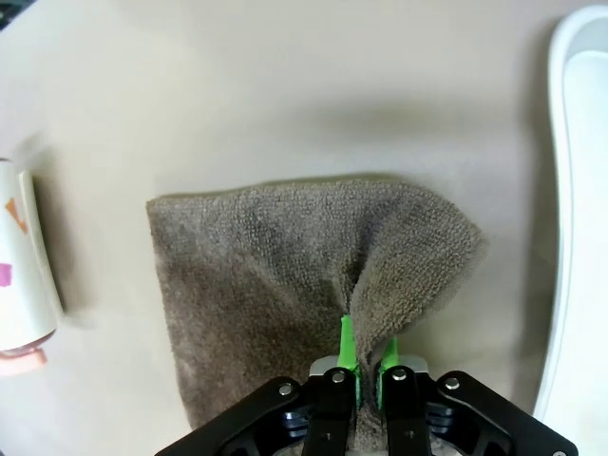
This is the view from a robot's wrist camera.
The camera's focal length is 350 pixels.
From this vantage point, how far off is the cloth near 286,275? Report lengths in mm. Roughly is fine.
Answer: 147mm.
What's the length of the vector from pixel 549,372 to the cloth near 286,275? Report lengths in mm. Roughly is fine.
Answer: 128mm.
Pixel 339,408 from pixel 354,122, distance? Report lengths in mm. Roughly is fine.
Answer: 107mm.
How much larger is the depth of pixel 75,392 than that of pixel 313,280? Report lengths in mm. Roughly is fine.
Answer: 77mm.
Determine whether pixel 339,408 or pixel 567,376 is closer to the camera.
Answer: Pixel 339,408.
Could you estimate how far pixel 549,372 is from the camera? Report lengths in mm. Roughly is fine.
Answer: 117mm.
